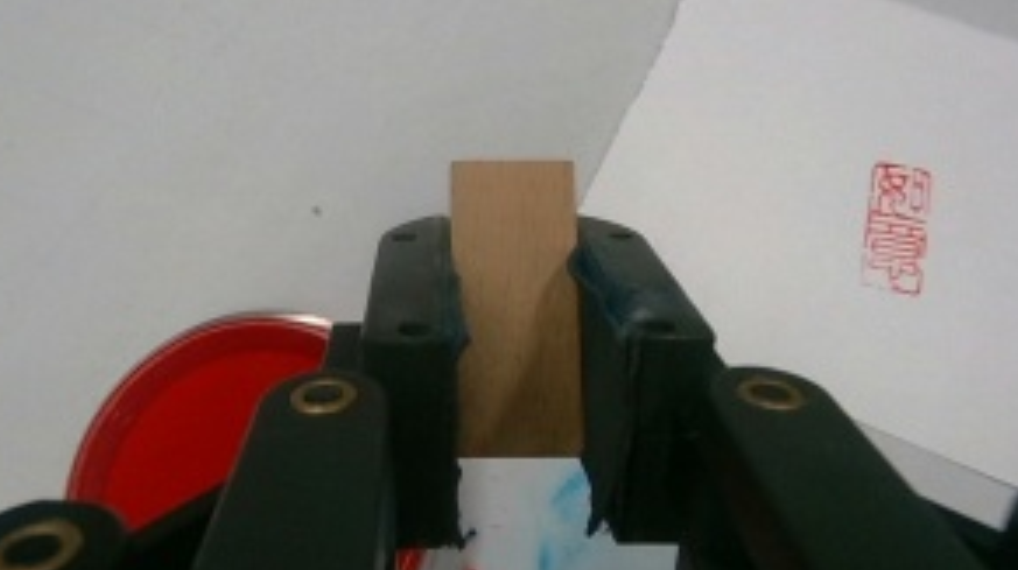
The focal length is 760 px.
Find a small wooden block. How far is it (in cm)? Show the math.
Location: (512, 215)
Opposite edges: (512, 160), (521, 458)
Apparent size = √((521 − 512)² + (458 − 160)²) = 298 px
Real size ≈ 4.0 cm
Distance = focal length × real size ÷ apparent size = 760 × 4.0 ÷ 298 = 10.2 cm
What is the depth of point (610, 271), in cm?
9.5
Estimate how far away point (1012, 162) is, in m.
0.175
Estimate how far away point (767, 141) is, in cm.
18.2
